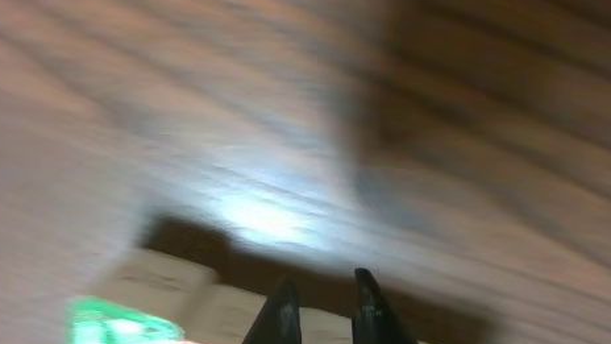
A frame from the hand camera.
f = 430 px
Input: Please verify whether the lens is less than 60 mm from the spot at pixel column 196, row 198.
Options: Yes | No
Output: No
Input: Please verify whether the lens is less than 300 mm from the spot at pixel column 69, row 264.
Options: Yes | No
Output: Yes
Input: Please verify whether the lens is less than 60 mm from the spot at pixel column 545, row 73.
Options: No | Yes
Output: No
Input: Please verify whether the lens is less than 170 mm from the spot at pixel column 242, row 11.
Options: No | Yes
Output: Yes
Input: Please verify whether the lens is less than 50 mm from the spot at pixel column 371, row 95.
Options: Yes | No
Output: No
